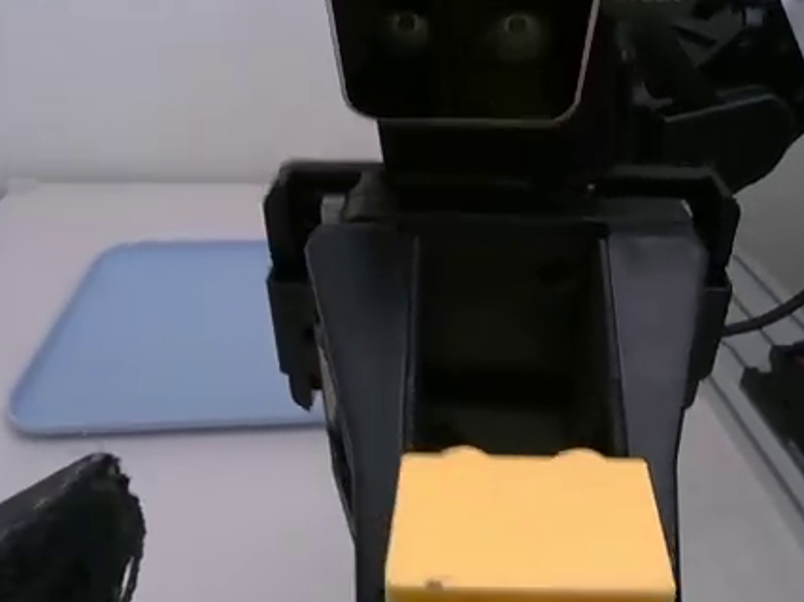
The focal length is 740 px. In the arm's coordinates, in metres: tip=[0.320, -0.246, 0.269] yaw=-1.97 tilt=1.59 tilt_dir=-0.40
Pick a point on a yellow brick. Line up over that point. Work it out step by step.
Yellow brick: at (529, 563)
Spot straight below the gripper: (480, 499)
Error right in the picture: about 0.005 m
Error up in the picture: about -0.013 m
Picture right, in the arm's axes = (cos(yaw), sin(yaw)) = (cos(-1.97), sin(-1.97)) = (-0.389, -0.921)
Picture up, in the arm's axes = (-sin(yaw), cos(yaw)) = (0.921, -0.389)
Move = error right * picture right + error up * picture up = 0.005 * (-0.389, -0.921) + (-0.013) * (0.921, -0.389) = (-0.014, 0.000) m
Goal = tip + move = (0.320, -0.246) + (-0.014, 0.000) = (0.306, -0.246) m
Length of the move = sqrt((-0.014)^2 + 0.000^2) = 0.014 m
Lined up before the move (within 0.02 m)? 0.014 < 0.02, so yes
